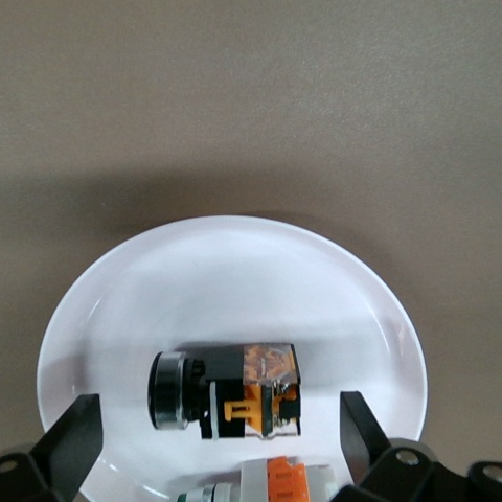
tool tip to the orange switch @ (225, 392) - 0.009 metres
